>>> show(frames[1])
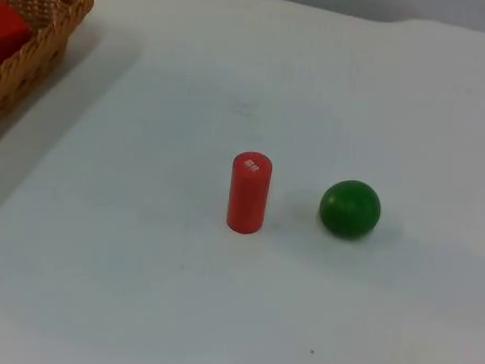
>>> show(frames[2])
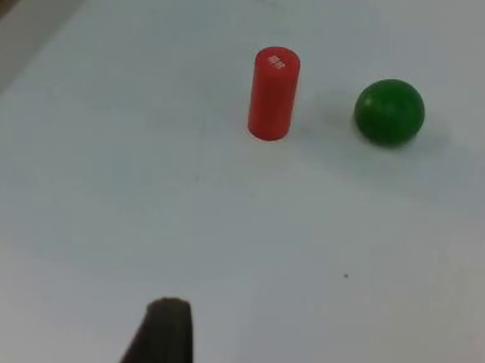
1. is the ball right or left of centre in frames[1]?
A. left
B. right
B
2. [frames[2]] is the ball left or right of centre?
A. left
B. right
B
